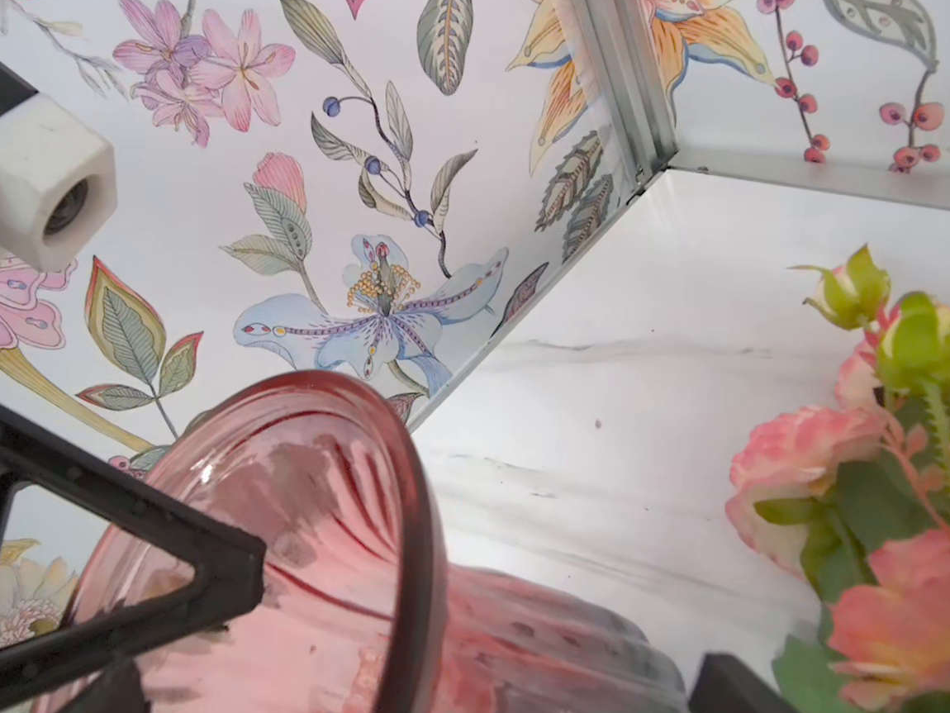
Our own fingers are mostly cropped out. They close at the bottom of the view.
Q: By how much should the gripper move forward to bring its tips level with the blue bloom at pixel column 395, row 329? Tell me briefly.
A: Something like 15.0 in.
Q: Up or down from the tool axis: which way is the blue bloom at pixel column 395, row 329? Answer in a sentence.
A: It's down.
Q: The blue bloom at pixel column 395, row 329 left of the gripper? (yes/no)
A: Yes
